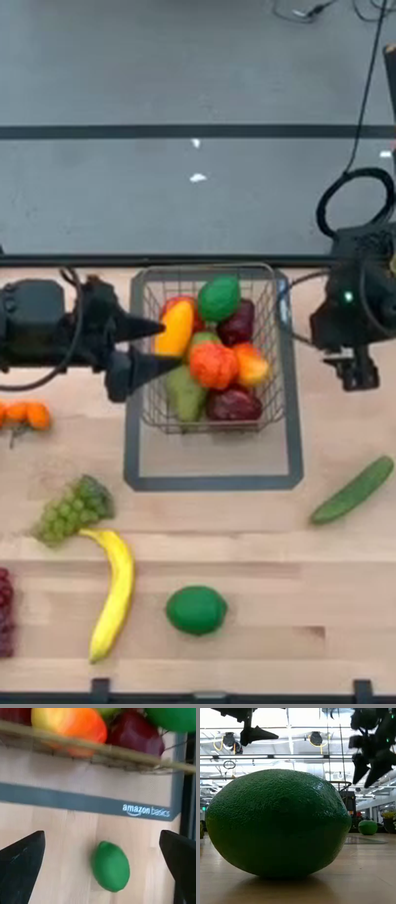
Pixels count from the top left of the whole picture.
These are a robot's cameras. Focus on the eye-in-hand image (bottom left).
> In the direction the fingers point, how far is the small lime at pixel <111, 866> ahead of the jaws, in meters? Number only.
0.08
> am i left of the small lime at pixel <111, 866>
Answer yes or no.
Yes.
